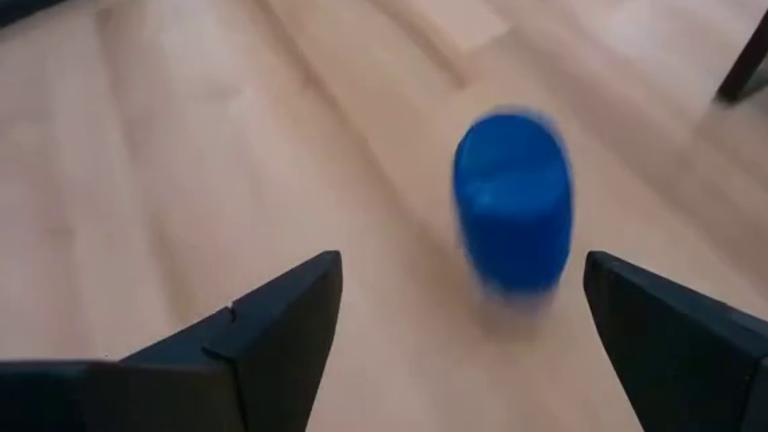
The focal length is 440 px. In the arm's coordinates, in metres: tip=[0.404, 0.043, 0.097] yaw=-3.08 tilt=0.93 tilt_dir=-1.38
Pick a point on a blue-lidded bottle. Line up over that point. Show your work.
Blue-lidded bottle: at (511, 217)
Where the gripper would land: (491, 356)
Offset right in the image ≈ 0.013 m
Offset up in the image ≈ 0.024 m
Image right, in the arm's axes = (cos(yaw), sin(yaw)) = (cos(-3.08), sin(-3.08)) = (-0.998, -0.062)
Image up, in the arm's axes = (-sin(yaw), cos(yaw)) = (0.062, -0.998)
Move = offset right × image right + offset up × image up = 0.013 × (-0.998, -0.062) + 0.024 × (0.062, -0.998) = (-0.011, -0.025) m
New position = tip + move = (0.404, 0.043) + (-0.011, -0.025) = (0.393, 0.018) m
Distance to move = √((-0.011)² + (-0.025)²) = 0.027 m
Lined up before moving (within 0.02 m)? 0.027 ≥ 0.02, so no
